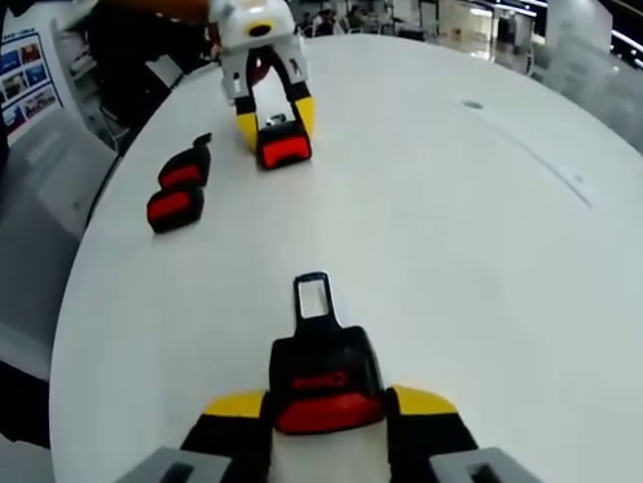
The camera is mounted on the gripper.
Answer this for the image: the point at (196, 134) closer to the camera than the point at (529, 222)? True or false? False
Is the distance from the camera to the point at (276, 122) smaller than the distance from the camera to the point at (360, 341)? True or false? False
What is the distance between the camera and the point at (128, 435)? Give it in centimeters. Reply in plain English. I'd say 10.5 cm.
